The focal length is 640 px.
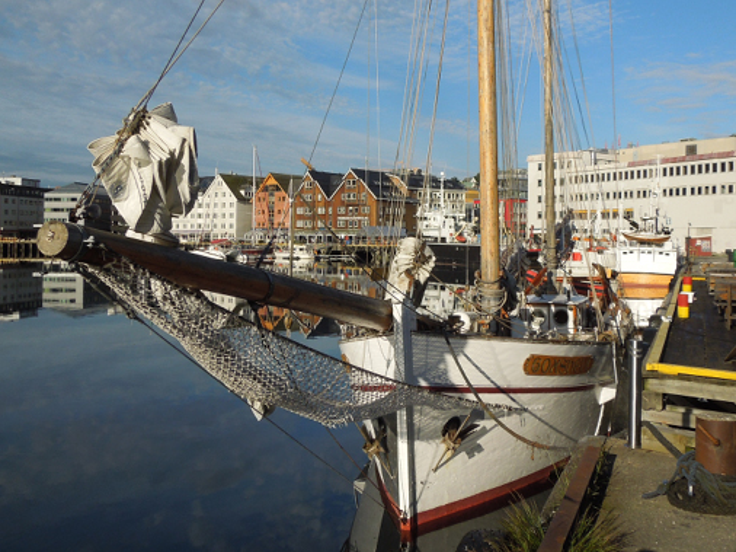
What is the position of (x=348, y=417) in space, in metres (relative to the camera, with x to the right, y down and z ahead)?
(-0.22, 1.67, 7.86)

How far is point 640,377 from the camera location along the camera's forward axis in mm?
8470

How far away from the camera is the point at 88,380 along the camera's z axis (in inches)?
896

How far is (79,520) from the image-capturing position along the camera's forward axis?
1184 centimetres

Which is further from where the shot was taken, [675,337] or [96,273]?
[675,337]

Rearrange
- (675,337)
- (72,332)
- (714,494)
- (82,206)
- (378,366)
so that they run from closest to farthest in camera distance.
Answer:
(82,206), (714,494), (378,366), (675,337), (72,332)

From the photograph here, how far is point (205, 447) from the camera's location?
15793mm

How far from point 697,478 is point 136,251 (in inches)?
239

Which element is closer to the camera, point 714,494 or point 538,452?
point 714,494

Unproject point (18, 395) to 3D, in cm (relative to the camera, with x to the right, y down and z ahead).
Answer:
(-1073, 361, 2072)

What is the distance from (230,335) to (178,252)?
1.35 m

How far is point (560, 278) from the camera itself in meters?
21.5

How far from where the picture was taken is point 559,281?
21.4m

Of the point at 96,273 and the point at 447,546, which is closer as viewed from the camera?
the point at 96,273

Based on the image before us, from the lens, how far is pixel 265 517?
12.1 meters

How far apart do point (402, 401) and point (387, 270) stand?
2.52 metres

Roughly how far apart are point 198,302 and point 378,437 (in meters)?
4.80

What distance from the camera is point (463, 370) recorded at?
9294 mm

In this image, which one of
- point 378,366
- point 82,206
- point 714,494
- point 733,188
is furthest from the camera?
point 733,188

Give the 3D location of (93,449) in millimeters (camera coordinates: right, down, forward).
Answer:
(-6338, 3976, 15647)

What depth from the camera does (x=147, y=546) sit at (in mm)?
10818

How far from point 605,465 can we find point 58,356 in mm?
24597

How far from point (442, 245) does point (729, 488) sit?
218ft
